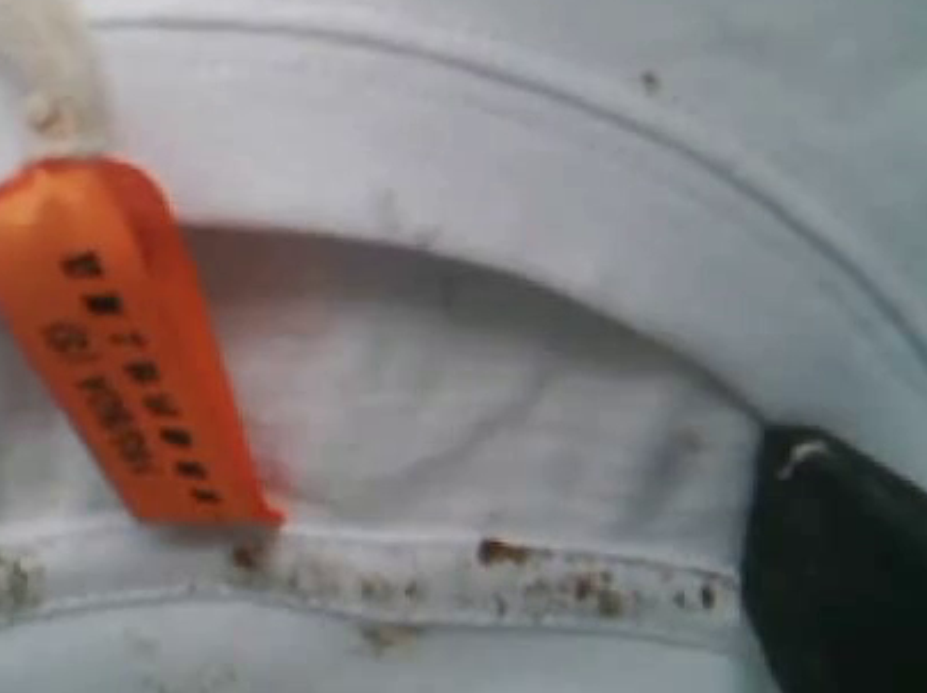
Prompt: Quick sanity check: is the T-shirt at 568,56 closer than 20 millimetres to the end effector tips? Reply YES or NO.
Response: NO

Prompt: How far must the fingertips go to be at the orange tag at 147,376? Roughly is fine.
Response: about 3 centimetres

